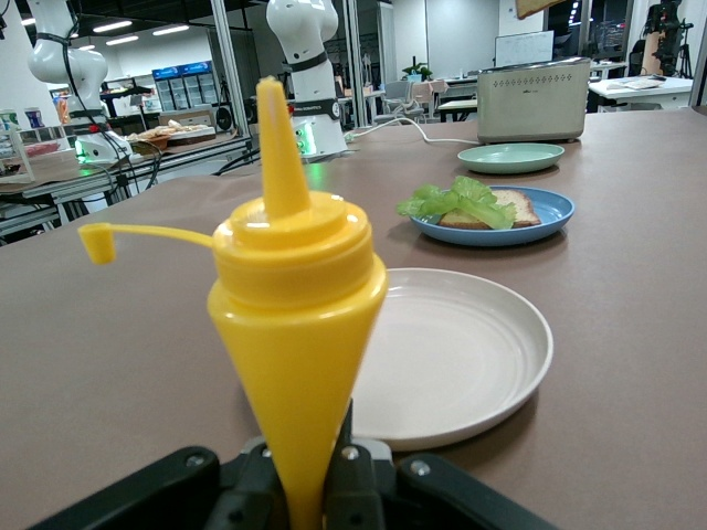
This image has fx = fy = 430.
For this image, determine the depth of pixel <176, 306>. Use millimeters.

420 millimeters

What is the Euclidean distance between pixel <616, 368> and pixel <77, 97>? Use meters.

1.889 meters

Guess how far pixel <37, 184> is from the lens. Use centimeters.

137.2 centimeters

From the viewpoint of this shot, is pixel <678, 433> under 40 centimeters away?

yes

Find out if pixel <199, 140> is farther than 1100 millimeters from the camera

yes

